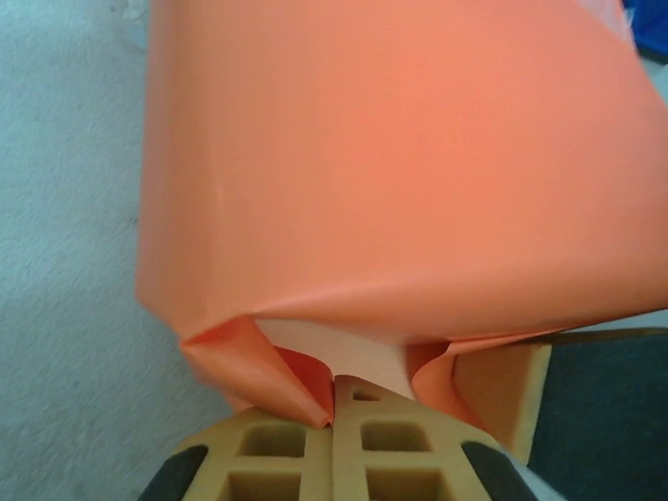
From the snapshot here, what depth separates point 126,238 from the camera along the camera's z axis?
0.406 ft

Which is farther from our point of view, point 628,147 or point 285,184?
point 628,147

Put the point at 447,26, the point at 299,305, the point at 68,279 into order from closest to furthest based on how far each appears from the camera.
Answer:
1. the point at 299,305
2. the point at 447,26
3. the point at 68,279

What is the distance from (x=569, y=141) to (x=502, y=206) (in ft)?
0.111

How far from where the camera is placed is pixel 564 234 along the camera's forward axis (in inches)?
3.39

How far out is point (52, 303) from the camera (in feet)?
0.365

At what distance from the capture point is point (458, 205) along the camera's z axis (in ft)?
0.256

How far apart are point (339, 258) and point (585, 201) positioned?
0.064 meters

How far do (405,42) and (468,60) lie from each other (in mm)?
17

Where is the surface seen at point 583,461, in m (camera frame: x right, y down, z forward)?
(0.067, 0.057, 0.106)

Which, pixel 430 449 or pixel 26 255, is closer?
pixel 430 449

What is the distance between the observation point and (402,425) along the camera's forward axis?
7.1 cm

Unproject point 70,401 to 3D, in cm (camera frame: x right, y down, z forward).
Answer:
(-6.8, 4.0, 10.6)

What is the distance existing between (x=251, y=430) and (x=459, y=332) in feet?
0.165

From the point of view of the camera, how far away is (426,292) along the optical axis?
2.81 inches

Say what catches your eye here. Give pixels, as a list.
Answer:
- gift box (332, 357)

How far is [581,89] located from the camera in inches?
4.30

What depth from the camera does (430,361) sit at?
146 mm
